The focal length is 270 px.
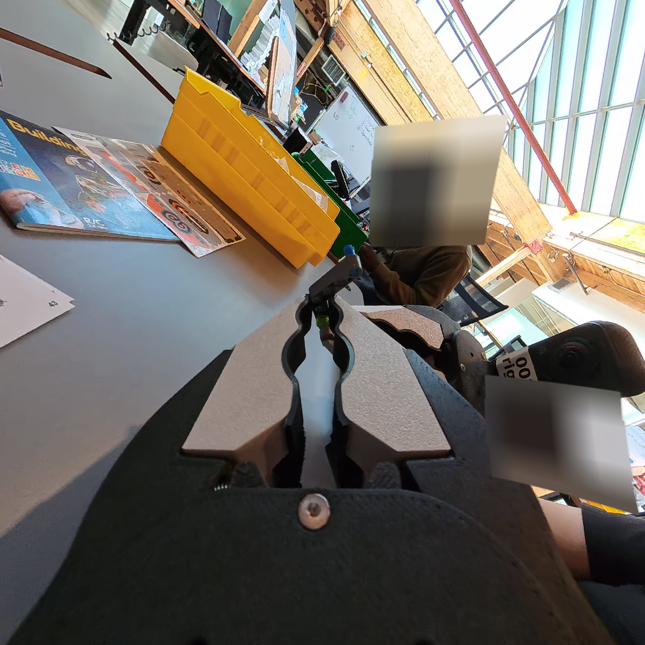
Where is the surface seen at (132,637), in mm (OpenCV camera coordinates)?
(-26, 44, 38)

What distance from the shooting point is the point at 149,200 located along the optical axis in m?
0.28

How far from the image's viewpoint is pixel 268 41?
4359mm

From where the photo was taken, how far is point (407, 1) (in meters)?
4.46

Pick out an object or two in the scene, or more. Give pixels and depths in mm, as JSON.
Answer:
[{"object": "green bin", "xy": [349, 232], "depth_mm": 740}, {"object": "yellow bin", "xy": [244, 181], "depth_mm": 399}, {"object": "grey beam", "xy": [333, 277], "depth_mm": 125}, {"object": "booklet", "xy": [70, 185], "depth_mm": 214}]

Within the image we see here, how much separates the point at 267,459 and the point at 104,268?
0.20 metres

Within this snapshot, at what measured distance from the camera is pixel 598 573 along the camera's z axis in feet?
0.92

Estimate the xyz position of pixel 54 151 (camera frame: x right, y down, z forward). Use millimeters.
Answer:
(-223, -143, 226)

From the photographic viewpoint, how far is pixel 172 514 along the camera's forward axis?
0.05 m

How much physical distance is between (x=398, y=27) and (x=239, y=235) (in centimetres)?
664.6

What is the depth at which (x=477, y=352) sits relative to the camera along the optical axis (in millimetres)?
220

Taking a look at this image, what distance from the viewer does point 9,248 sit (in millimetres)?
157

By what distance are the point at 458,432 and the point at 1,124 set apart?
349mm

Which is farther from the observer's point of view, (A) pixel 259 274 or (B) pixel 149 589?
(A) pixel 259 274

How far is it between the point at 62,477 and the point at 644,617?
0.43 m

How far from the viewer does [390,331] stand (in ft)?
0.58

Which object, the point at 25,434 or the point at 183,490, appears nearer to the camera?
the point at 183,490

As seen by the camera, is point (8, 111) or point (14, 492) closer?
point (14, 492)
